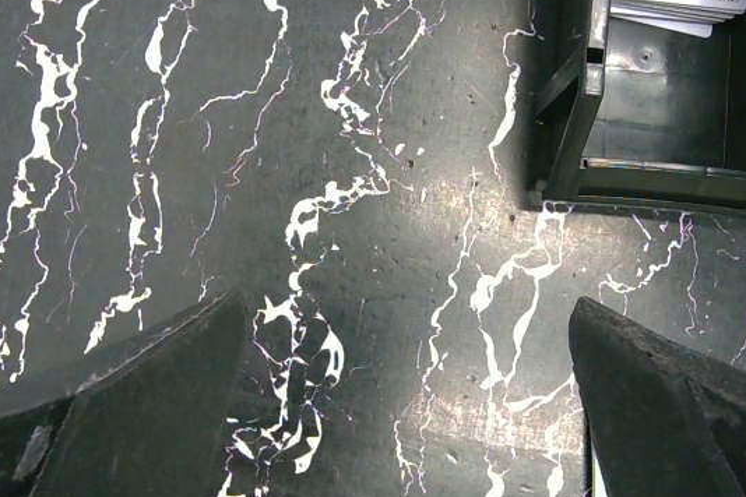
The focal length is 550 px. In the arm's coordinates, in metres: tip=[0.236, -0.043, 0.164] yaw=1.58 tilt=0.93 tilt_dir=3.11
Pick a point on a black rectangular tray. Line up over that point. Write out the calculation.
Black rectangular tray: pixel (569, 90)
Going straight down, the gripper lands at: (396, 290)
Offset right in the image ≈ 0.078 m
Offset up in the image ≈ 0.093 m
Image right, in the arm's axes = (cos(yaw), sin(yaw)) = (cos(1.58), sin(1.58)) = (-0.009, 1.000)
Image up, in the arm's axes = (-sin(yaw), cos(yaw)) = (-1.000, -0.009)
Move = offset right × image right + offset up × image up = 0.078 × (-0.009, 1.000) + 0.093 × (-1.000, -0.009) = (-0.094, 0.077) m
Goal = tip + move = (0.236, -0.043) + (-0.094, 0.077) = (0.142, 0.034) m
Distance to move = √((-0.094)² + 0.077²) = 0.122 m
Already lined up (within 0.02 m)? 0.122 ≥ 0.02, so no
